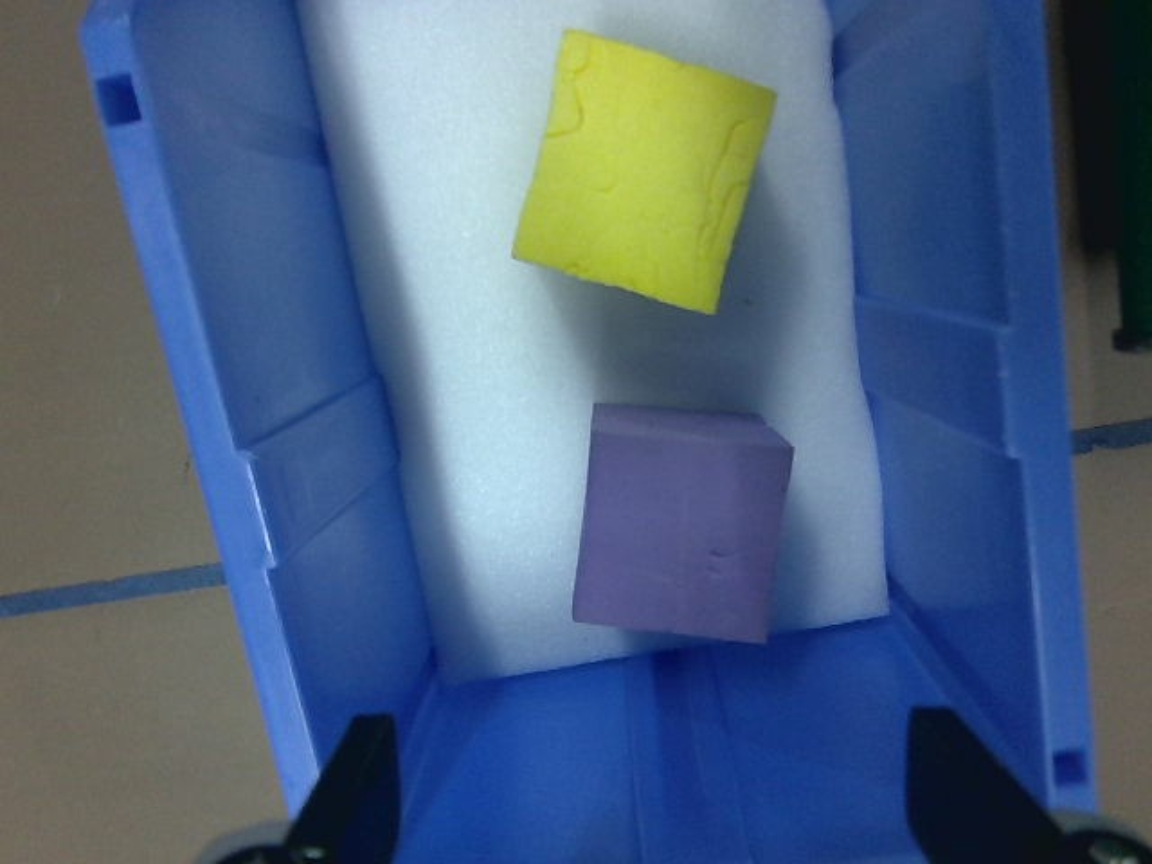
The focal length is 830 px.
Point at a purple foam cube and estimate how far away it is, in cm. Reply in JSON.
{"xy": [683, 522], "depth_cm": 24.1}
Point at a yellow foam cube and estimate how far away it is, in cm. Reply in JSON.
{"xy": [643, 166], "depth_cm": 22.3}
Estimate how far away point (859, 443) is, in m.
0.296
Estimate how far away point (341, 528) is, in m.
0.246
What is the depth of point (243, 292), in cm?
21.4
